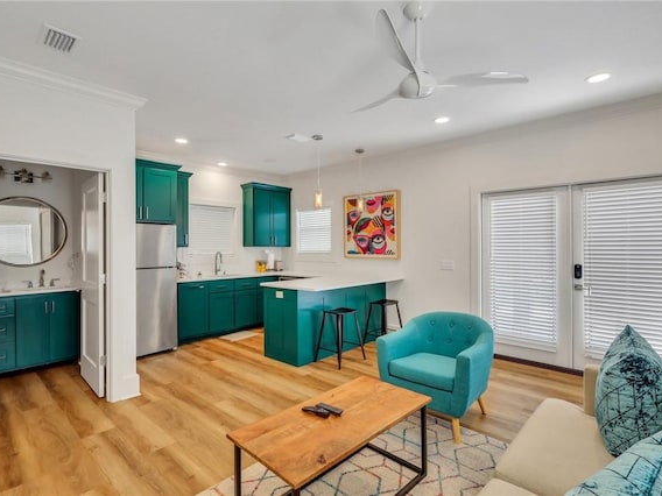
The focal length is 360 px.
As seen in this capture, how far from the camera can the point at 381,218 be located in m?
5.40

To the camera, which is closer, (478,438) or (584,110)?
(478,438)

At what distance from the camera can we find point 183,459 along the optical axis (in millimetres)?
2312

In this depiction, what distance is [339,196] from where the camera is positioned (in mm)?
5935

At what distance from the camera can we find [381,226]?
540cm

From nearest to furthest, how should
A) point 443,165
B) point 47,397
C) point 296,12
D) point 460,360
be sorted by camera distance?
point 296,12
point 460,360
point 47,397
point 443,165

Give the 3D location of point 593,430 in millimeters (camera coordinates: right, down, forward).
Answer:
(1266, 880, 1763)

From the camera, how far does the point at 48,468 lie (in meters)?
2.19

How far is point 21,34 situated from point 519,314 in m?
5.10

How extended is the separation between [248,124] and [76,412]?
10.3 ft

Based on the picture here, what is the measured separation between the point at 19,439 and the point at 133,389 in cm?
84

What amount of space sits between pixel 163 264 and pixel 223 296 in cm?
109

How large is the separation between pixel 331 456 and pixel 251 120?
3338 mm

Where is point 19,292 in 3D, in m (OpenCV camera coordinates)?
(-3.31, 0.48, 3.73)

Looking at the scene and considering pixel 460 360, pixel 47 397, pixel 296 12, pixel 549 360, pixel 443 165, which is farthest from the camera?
pixel 443 165

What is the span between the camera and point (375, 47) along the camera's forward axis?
2.44m

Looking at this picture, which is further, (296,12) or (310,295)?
(310,295)

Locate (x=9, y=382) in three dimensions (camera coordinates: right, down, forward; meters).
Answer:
(-3.26, 1.37, 3.57)

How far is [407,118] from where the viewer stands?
12.6 feet

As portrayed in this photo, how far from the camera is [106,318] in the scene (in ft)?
10.4

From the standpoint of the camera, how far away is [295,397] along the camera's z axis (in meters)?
3.25

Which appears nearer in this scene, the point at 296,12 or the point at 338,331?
the point at 296,12

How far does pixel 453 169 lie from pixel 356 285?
1968 mm
